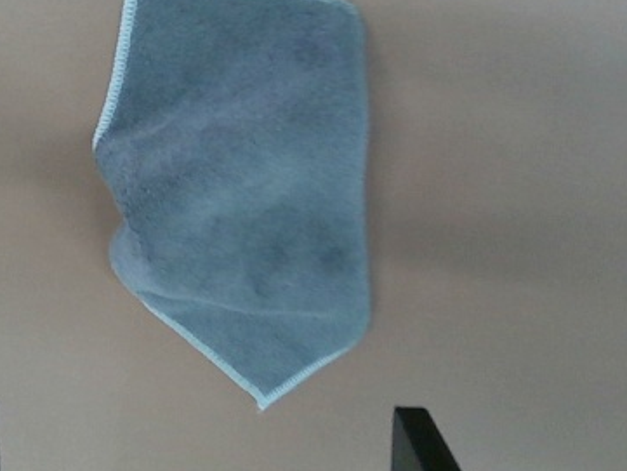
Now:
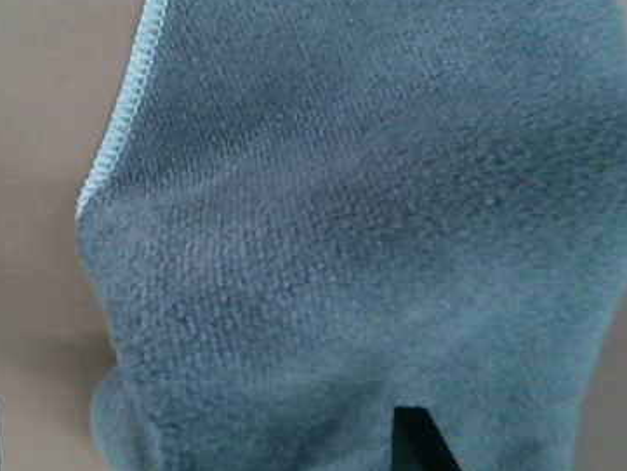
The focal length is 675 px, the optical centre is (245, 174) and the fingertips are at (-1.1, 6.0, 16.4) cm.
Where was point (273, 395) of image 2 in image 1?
[188, 221]
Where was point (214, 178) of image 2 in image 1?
[162, 124]
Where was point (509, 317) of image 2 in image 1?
[302, 183]
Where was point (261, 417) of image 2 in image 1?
[184, 231]
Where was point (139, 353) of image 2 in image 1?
[127, 204]
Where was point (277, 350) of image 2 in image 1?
[185, 199]
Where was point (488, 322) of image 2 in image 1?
[293, 186]
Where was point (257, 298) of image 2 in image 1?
[176, 178]
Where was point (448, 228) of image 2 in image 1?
[259, 142]
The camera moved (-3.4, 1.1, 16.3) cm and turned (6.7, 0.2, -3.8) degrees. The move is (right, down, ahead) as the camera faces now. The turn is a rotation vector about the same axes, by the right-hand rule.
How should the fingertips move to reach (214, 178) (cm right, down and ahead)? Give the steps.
Same point in image 1: (162, 124)
Lens distortion: small
Corrected for the turn = (162, 124) rotated by (-6.7, -0.2, 3.8) degrees = (161, 198)
Parallax in x = 161 - 214 = -53 px
Pixels from centre = 161 - 245 = -84 px
Depth = (focal length * move right - pixels from centre * move ahead) / parallax = (675 * (-3.4) - (-84) * 16.3) / (-53) = (-2295 - (-1369.2)) / (-53) = -925.8 / (-53) = 17.5 cm
Right of the camera = (x - centre x) * depth / focal length = (214 - 245) * 17.5 / 675 = -0.8 cm
Down from the camera = (y - centre y) * depth / focal length = (178 - 174) * 17.5 / 675 = 0.1 cm
From the fingertips = (right, down, depth) - fingertips = (-0.8, 0.1, 17.5) - (-1.1, 6.0, 16.4) = (0.3, -5.9, 1.1) cm
Between the fingers? no
